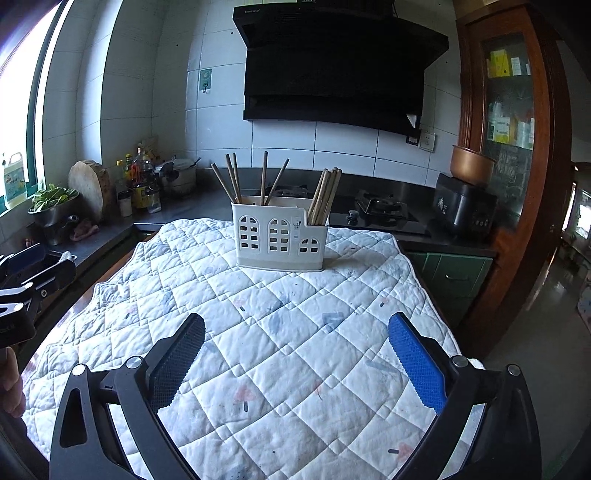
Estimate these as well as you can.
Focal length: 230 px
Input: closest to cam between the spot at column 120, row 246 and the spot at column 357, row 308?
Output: the spot at column 357, row 308
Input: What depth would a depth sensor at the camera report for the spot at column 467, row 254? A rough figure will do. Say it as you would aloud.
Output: seventy-three centimetres
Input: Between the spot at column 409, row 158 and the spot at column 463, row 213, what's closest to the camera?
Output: the spot at column 463, row 213
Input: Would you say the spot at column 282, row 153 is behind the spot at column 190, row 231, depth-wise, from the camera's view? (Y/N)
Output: Y
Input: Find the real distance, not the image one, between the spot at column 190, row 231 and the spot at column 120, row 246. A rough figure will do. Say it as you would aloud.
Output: thirty-five centimetres
